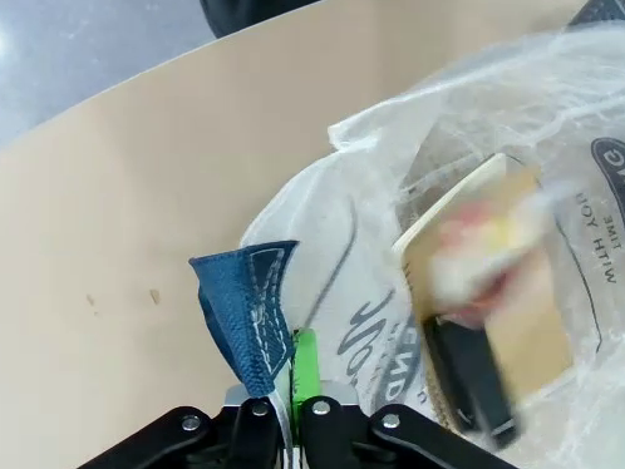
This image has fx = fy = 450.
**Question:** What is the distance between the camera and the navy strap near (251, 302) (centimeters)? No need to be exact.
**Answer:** 12 centimetres

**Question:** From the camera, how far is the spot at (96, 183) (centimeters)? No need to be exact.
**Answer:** 37 centimetres

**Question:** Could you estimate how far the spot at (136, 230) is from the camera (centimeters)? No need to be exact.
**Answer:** 36 centimetres

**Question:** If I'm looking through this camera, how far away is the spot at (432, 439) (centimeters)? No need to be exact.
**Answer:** 9 centimetres

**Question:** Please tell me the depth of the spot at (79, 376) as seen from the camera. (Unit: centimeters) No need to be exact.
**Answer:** 35 centimetres

